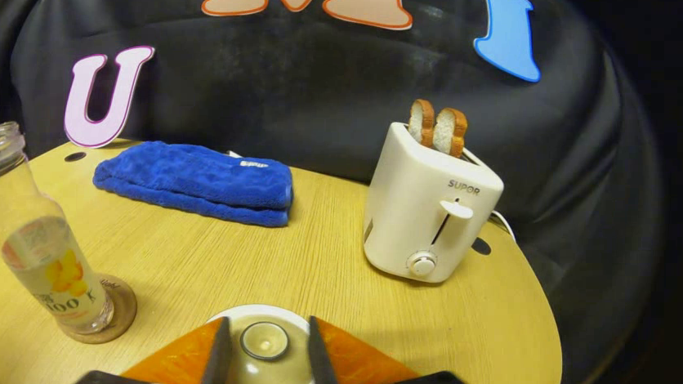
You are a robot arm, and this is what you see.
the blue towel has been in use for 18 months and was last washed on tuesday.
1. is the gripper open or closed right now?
it's open
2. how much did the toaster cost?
i can't tell the toaster's price from a photo.
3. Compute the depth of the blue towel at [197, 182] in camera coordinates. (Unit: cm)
29.0 cm
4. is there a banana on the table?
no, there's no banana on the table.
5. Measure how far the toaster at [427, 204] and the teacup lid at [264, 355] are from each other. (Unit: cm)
19.5 cm
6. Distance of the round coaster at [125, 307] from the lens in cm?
14.1 cm
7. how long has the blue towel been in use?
it's been in use for 18 months.
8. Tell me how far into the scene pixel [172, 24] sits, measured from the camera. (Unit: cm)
34.0 cm
